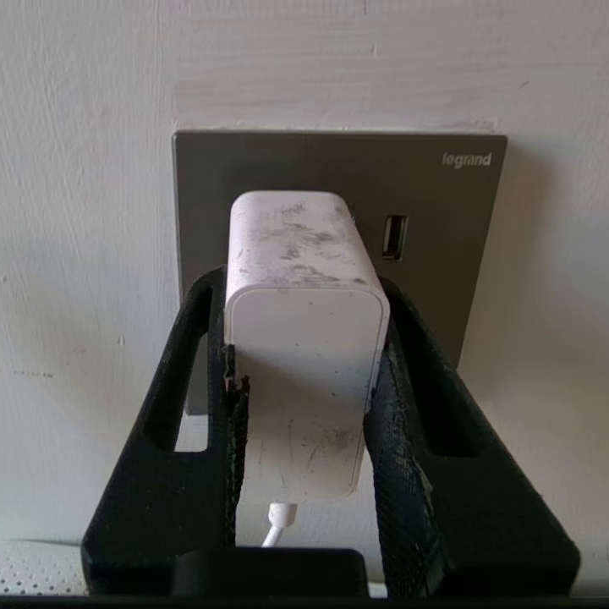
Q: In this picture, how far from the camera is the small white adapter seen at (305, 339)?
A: approx. 0.103 metres
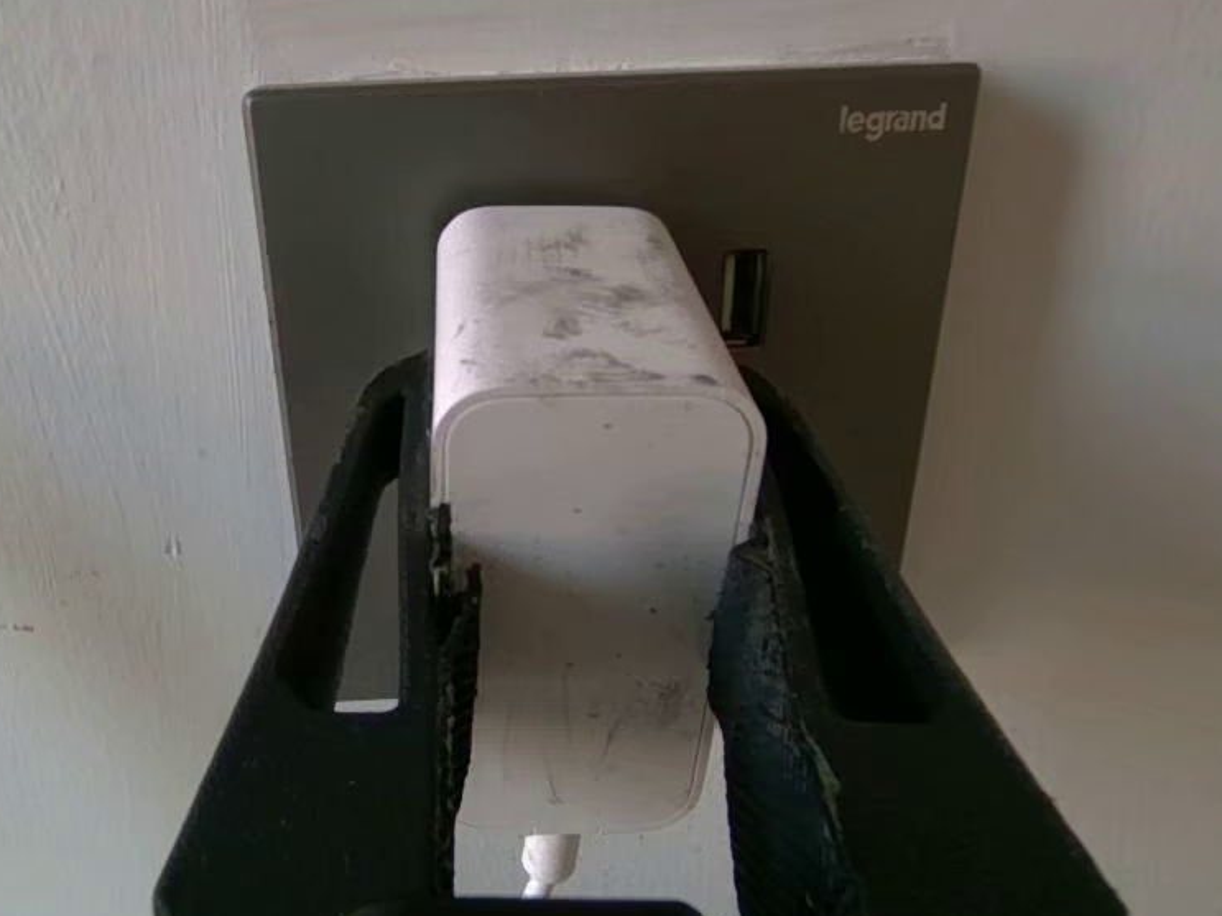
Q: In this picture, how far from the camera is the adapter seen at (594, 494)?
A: approx. 0.102 metres
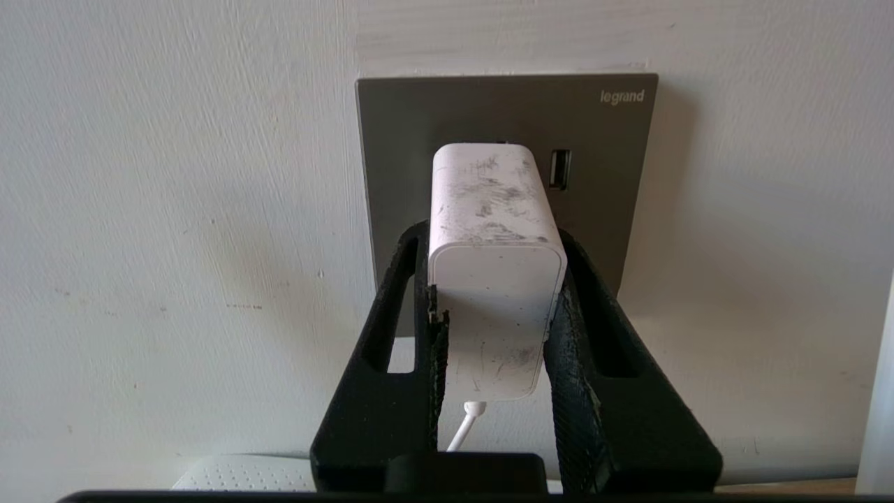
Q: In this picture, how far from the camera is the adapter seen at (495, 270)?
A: approx. 0.101 metres
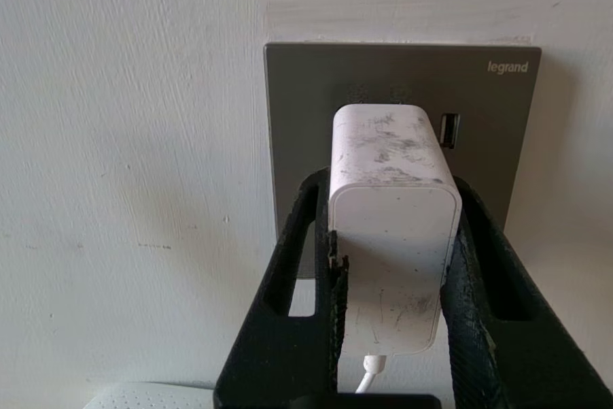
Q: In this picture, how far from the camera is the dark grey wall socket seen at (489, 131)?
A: approx. 0.155 metres
